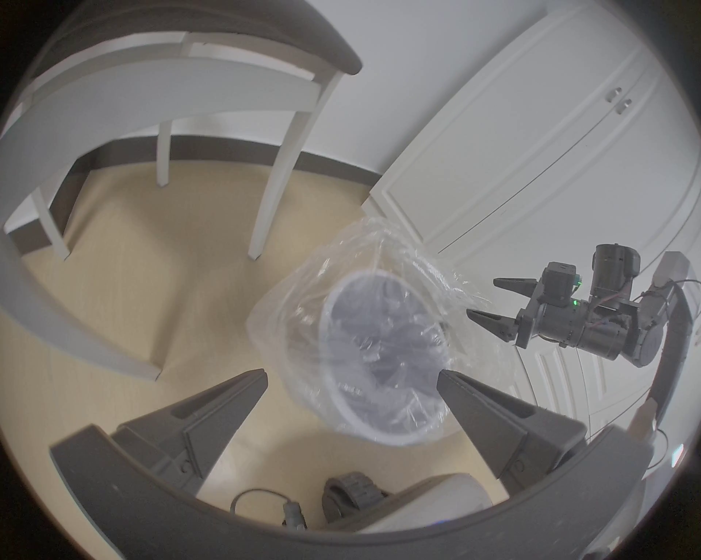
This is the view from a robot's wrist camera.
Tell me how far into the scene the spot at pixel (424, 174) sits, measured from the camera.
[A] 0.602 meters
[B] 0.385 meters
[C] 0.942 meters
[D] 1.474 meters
[A] 0.602 meters

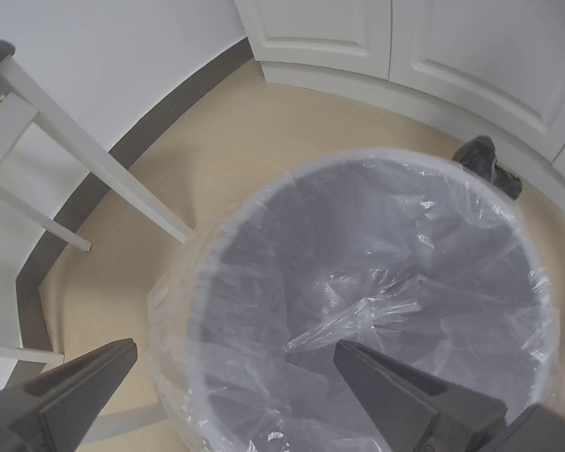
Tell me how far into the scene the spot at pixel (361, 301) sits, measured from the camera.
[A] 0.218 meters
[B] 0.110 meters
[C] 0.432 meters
[A] 0.218 meters

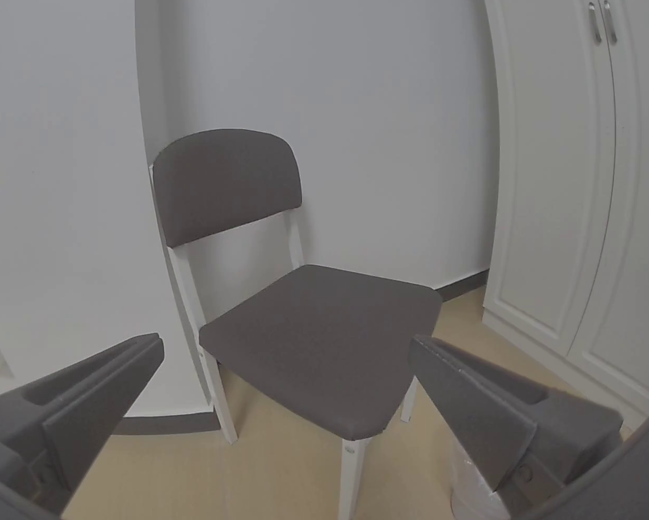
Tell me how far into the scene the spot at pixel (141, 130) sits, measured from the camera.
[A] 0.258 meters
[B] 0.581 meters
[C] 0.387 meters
[C] 0.387 meters

